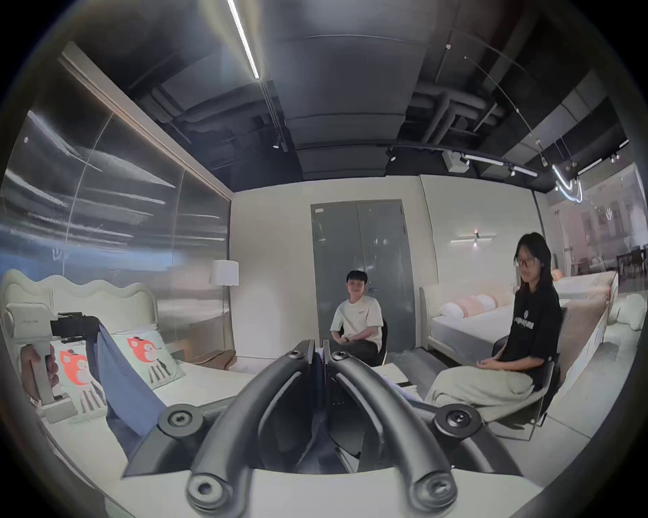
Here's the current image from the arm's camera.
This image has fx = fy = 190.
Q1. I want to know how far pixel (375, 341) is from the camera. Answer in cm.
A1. approximately 151 cm

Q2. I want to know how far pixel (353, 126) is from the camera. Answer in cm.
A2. approximately 183 cm

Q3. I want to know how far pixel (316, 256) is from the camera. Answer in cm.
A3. approximately 280 cm

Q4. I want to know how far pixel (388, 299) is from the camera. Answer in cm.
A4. approximately 266 cm

